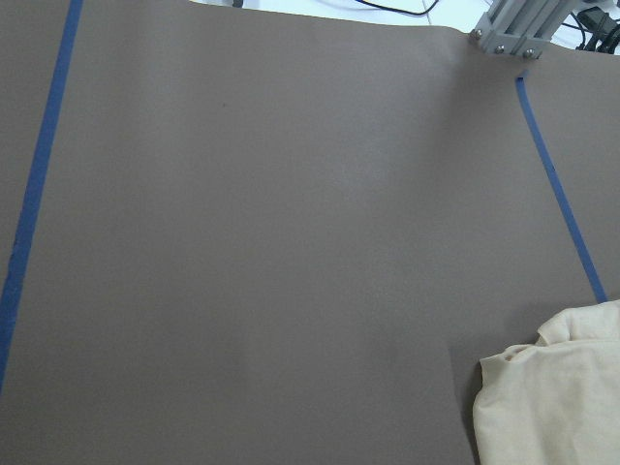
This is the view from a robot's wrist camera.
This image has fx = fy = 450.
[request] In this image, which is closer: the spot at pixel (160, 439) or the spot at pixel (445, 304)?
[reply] The spot at pixel (160, 439), it seems.
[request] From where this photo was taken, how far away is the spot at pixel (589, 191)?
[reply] Roughly 38.5 centimeters.
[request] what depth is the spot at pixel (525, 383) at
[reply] The camera is 29.0 centimeters from the spot at pixel (525, 383).
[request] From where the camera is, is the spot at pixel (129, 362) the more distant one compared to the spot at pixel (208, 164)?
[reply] No.
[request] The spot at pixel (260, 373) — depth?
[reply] Approximately 26.2 centimeters.
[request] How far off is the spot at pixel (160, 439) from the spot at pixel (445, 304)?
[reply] Just about 19.4 centimeters.
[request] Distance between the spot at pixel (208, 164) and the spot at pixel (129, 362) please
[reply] Straight line: 14.3 centimeters.
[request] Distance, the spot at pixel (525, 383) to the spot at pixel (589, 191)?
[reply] Straight line: 19.2 centimeters.
